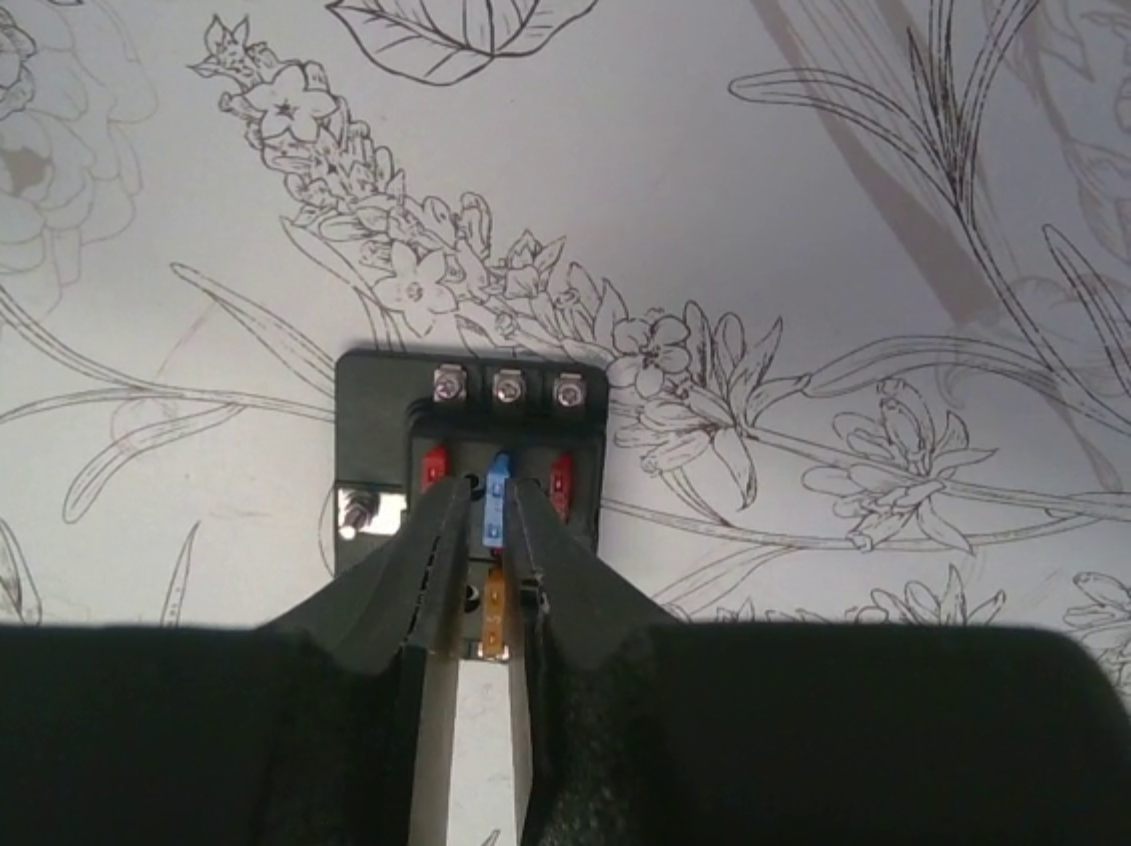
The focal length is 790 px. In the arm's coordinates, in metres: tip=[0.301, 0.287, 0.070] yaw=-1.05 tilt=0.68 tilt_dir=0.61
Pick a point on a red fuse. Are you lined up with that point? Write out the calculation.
Red fuse: pixel (563, 469)
Spot straight below the gripper: (487, 443)
Gap right in the image ≈ 0.018 m
Gap up in the image ≈ -0.006 m
Image right, in the arm's axes = (cos(yaw), sin(yaw)) = (cos(-1.05), sin(-1.05)) = (0.498, -0.867)
Image up, in the arm's axes = (-sin(yaw), cos(yaw)) = (0.867, 0.498)
Move = gap right × image right + gap up × image up = 0.018 × (0.498, -0.867) + (-0.006) × (0.867, 0.498) = (0.004, -0.019) m
New position = tip + move = (0.301, 0.287) + (0.004, -0.019) = (0.305, 0.268) m
Distance to move = √(0.004² + (-0.019)²) = 0.019 m
Lined up (within 0.02 m)? 0.019 < 0.02, so yes
